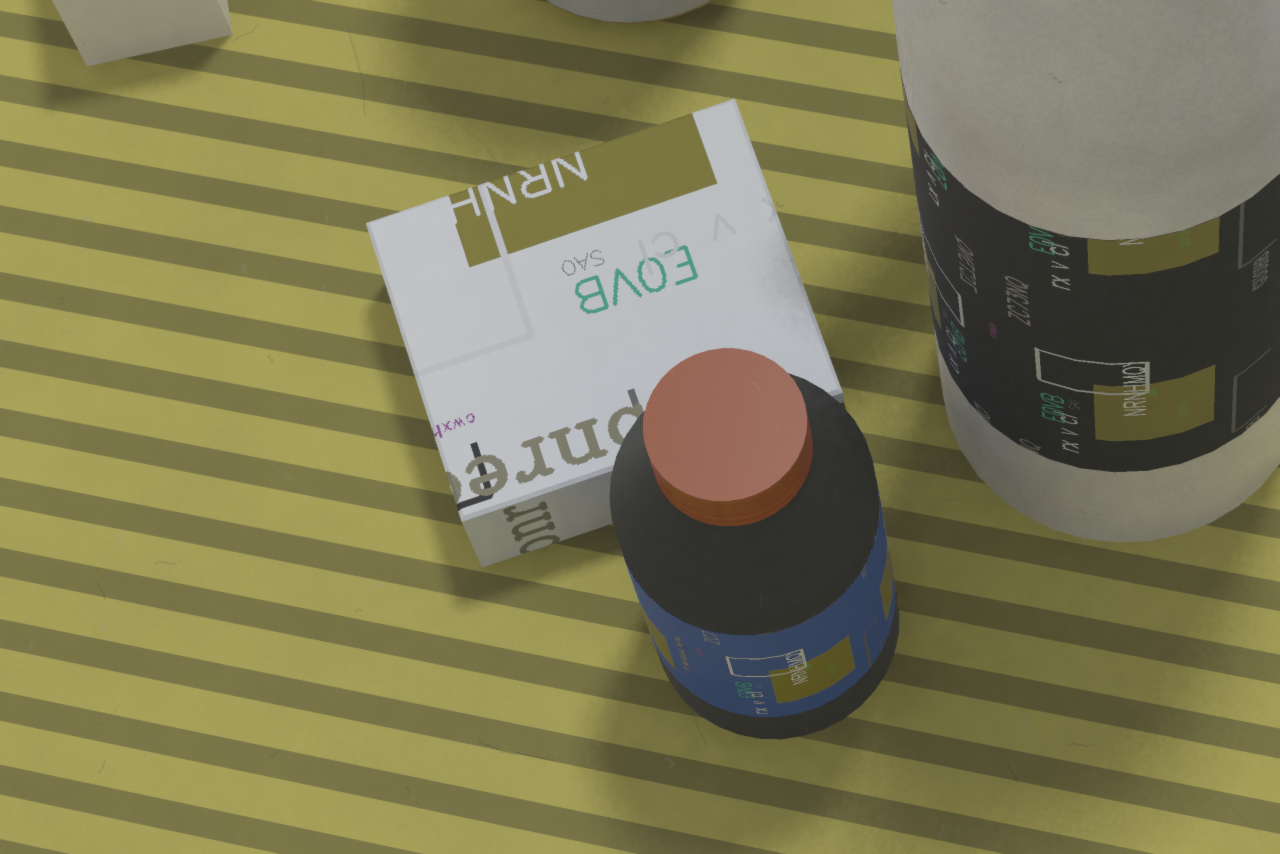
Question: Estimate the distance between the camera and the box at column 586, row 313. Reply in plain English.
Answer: It's 33.6 inches away.

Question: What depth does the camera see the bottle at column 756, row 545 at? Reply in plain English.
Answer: 30.1 inches.

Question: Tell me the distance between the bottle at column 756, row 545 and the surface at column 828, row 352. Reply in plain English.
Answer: It's about 4.7 inches.

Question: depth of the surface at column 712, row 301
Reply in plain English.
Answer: Estimated at 33.5 inches.

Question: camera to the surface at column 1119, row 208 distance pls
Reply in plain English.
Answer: Roughly 27.7 inches.

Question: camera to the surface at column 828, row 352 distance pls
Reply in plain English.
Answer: Approximately 34.5 inches.

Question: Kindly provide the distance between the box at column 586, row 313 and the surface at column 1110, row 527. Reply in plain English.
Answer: Close to 4.6 inches.

